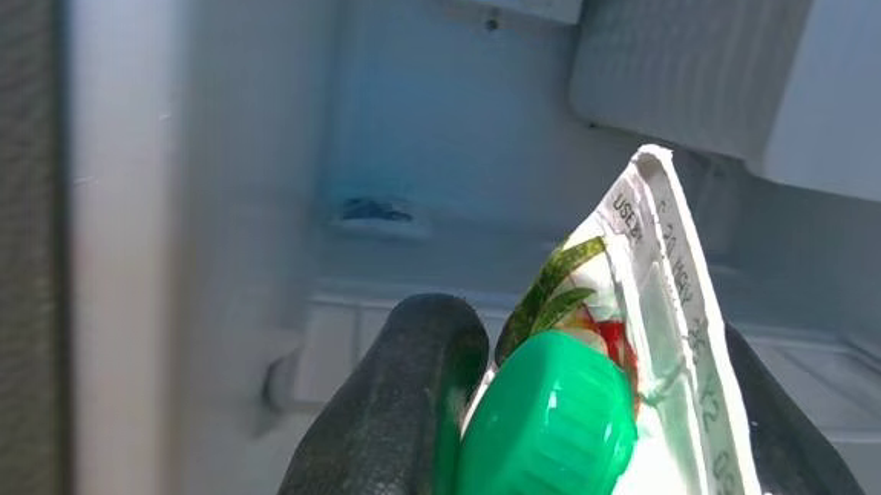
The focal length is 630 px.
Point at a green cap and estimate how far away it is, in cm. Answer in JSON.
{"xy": [549, 437], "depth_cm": 6.9}
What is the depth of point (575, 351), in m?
0.076
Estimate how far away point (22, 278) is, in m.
0.091
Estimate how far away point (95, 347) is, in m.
0.096
